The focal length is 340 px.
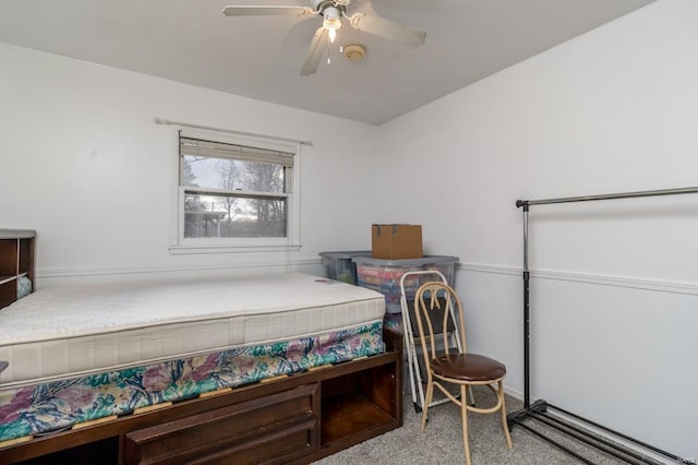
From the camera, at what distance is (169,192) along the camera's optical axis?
2.73 m

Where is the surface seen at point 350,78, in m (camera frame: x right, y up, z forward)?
(0.01, 1.20, 2.63)

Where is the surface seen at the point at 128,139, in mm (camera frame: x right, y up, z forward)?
(-1683, 711, 2582)

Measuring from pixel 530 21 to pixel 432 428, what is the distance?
2.42 meters

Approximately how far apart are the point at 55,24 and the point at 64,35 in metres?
0.12

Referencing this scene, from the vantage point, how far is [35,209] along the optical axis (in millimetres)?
2301

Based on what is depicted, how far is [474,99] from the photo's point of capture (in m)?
2.72

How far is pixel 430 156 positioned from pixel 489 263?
1.12m

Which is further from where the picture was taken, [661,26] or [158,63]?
[158,63]

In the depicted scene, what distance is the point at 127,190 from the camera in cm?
258

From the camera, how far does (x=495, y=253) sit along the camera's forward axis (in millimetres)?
2561

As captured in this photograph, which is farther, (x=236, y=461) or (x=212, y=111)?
(x=212, y=111)

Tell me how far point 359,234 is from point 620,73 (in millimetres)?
2451

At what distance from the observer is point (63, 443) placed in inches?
49.3

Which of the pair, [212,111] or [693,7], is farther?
[212,111]

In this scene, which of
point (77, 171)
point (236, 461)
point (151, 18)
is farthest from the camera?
point (77, 171)

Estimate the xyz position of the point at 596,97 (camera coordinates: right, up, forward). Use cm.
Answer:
(147, 80, 201)

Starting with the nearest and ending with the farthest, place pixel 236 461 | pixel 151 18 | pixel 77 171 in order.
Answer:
pixel 236 461 < pixel 151 18 < pixel 77 171

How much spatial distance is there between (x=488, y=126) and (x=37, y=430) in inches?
120

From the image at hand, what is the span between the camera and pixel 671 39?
1.73 m

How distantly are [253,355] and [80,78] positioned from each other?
2.37m

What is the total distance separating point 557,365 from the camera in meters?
2.17

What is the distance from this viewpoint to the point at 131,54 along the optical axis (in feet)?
7.58
